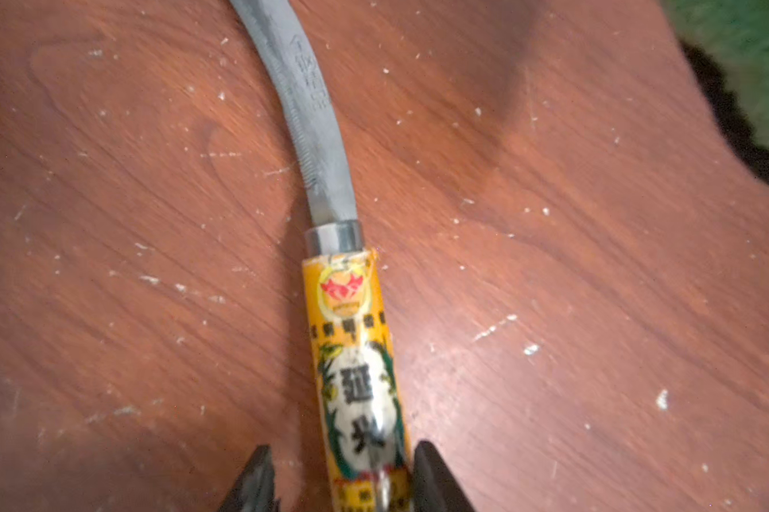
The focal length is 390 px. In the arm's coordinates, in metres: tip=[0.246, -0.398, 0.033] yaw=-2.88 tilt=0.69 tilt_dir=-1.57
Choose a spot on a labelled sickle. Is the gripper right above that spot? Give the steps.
Labelled sickle: pixel (354, 389)
Going straight down, the gripper lands at: (346, 456)
Offset right in the image: about 0.000 m
Offset up in the image: about 0.016 m
Image right, in the arm's axes = (cos(yaw), sin(yaw)) = (cos(-2.88), sin(-2.88)) = (-0.966, -0.259)
Image up, in the arm's axes = (-sin(yaw), cos(yaw)) = (0.259, -0.966)
Move = offset right * image right + offset up * image up = 0.000 * (-0.966, -0.259) + 0.016 * (0.259, -0.966) = (0.004, -0.015) m
Goal = tip + move = (0.246, -0.398) + (0.004, -0.015) = (0.250, -0.413) m
Length of the move = sqrt(0.004^2 + (-0.015)^2) = 0.016 m
Lined up (within 0.02 m)? 0.016 < 0.02, so yes
